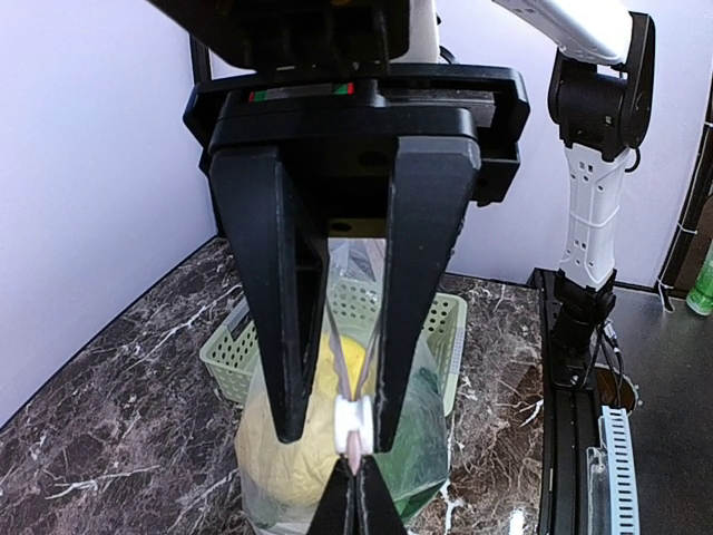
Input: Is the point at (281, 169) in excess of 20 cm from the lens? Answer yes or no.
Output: no
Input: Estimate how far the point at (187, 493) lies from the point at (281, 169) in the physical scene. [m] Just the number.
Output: 0.409
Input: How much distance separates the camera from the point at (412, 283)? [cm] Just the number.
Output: 8.6
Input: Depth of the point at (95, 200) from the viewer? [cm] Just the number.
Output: 55.8
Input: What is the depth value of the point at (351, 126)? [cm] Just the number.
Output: 8.8
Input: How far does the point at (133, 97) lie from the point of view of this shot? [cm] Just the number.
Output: 58.8
